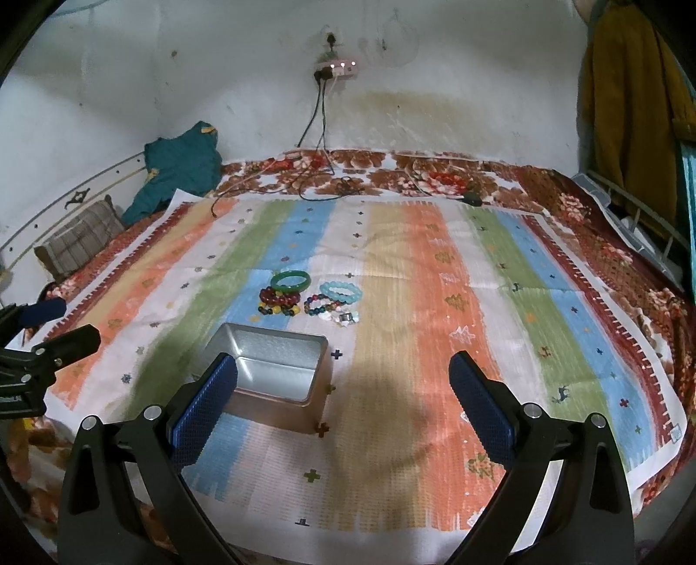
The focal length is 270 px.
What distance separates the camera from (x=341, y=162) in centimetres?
100.6

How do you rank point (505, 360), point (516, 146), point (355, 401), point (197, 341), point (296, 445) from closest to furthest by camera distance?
point (296, 445) < point (355, 401) < point (505, 360) < point (197, 341) < point (516, 146)

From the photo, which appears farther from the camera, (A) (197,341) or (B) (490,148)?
(B) (490,148)

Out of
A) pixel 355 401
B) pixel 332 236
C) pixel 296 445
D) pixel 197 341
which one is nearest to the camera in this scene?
pixel 296 445

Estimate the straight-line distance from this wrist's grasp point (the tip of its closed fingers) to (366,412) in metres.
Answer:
0.193

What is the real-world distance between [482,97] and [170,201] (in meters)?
1.314

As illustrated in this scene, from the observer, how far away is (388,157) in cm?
96.9

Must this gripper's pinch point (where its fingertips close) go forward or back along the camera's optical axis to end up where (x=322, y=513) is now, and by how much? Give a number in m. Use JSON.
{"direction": "forward", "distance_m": 0.051}

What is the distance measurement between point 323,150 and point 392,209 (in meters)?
0.522

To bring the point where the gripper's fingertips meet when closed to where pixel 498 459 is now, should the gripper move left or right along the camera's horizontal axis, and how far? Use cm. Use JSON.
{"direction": "right", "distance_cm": 4.6}

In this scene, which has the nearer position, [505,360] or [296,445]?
[296,445]

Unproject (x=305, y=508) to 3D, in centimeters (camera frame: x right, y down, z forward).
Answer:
(-4.0, 21.2, 18.4)

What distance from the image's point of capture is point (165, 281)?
19.38 inches

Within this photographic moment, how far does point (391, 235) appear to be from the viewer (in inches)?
24.09

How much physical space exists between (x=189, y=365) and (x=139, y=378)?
0.312 ft

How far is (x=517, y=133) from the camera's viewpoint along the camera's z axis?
2.783ft

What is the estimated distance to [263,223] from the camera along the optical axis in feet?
2.262

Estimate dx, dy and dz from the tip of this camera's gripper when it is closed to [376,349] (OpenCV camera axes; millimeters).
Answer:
(39, 54, 233)

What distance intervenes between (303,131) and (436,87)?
58.9 centimetres

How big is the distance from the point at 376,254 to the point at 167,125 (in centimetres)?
136.1

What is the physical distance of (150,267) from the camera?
0.540 meters

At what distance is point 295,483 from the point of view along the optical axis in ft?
0.682

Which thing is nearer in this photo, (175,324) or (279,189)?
(175,324)

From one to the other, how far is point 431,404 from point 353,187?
0.763 meters

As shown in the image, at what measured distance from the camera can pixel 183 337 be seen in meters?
0.369

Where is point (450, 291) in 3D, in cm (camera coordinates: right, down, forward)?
(18.2, 1.4, 45.1)

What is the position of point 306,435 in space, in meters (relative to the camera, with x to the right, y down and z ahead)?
(-0.045, 0.167, 0.260)
